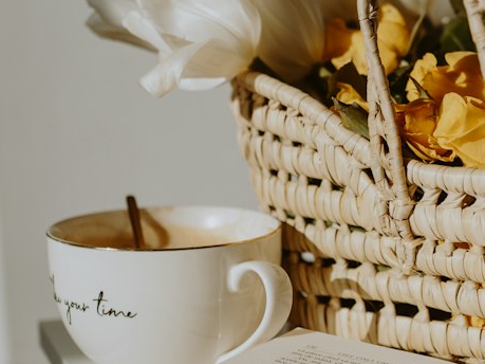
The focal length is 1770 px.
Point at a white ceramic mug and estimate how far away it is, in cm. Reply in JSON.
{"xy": [169, 286], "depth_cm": 80.1}
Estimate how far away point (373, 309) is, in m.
0.867
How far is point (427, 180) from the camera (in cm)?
79.0
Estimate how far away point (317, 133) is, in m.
0.844
